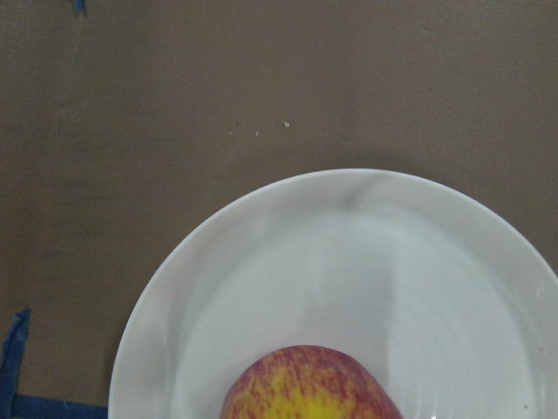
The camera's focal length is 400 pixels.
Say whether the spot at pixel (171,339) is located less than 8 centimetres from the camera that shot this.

Nope

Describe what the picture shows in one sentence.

A red and yellow apple, partly cut off by the bottom edge of the photo, sits on a white plate on a brown surface with a few crumbs and some blue tape.

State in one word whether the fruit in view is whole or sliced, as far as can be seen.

Whole

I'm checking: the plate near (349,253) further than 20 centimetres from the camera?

Nope

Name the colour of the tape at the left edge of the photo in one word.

Blue

